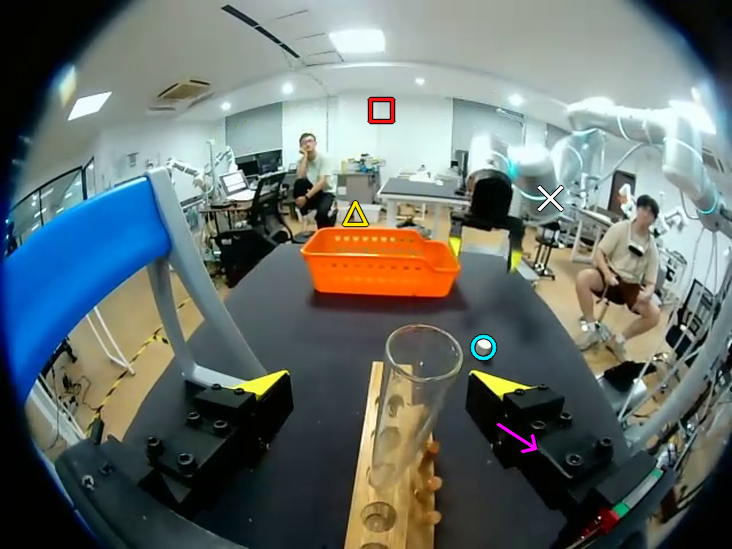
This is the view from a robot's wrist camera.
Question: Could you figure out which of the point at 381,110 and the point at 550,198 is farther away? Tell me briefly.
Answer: The point at 381,110 is the more distant one.

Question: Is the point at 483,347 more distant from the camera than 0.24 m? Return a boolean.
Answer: True

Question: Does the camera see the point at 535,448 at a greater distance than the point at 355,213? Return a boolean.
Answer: False

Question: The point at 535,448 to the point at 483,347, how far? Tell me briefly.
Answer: I get 0.28 m.

